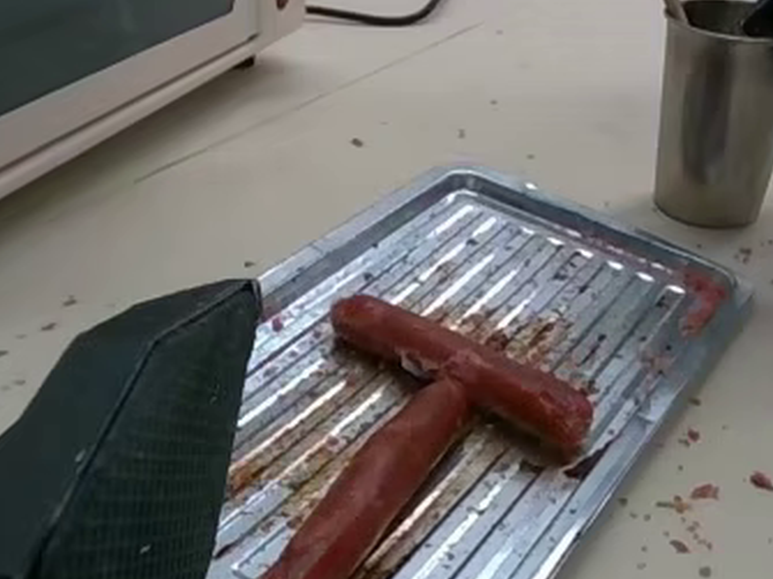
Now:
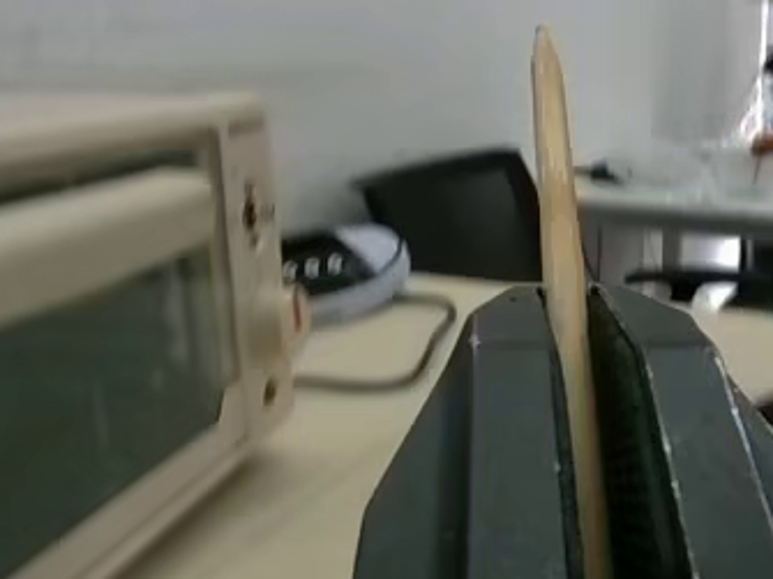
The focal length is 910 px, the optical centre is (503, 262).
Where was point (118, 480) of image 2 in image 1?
[140, 40]
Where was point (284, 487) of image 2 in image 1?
[296, 88]
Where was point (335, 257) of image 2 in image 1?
out of view
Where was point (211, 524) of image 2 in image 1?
[225, 107]
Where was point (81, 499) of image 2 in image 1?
[107, 46]
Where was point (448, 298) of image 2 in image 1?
out of view
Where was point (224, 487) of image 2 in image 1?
[238, 82]
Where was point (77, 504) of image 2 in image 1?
[103, 49]
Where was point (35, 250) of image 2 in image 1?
out of view
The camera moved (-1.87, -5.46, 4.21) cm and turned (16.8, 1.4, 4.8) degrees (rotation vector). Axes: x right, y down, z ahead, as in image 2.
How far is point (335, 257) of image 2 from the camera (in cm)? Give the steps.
Same point in image 1: out of view, so can't triangulate
Depth by eye: about 78.2 cm
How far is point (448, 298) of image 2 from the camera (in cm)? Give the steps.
Same point in image 1: out of view, so can't triangulate
Depth by eye: about 80.9 cm
